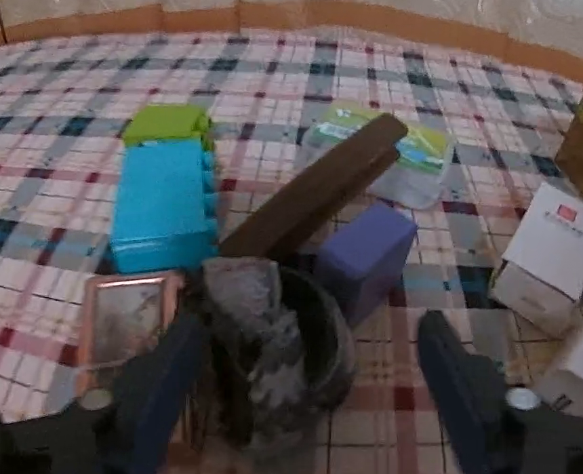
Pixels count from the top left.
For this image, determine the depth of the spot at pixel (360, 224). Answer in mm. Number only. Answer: 146
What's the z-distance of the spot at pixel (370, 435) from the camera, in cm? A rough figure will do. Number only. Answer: 13
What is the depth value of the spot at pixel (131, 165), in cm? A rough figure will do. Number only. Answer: 18
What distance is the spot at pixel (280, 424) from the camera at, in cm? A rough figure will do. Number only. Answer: 11
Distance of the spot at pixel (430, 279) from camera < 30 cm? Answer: Yes
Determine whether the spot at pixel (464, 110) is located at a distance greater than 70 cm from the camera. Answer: No
